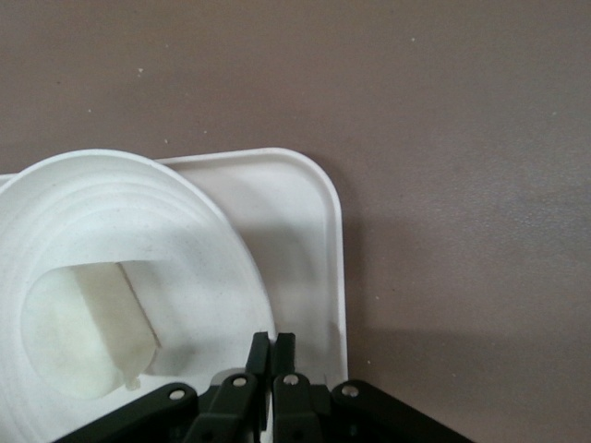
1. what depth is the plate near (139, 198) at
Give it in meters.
0.186 meters
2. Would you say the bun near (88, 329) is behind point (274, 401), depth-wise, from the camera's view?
yes
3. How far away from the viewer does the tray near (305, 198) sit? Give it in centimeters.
17.4 centimeters
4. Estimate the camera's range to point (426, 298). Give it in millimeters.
167 millimeters
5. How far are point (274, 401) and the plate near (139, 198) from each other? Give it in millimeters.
128 millimeters
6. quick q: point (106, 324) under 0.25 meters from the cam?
yes
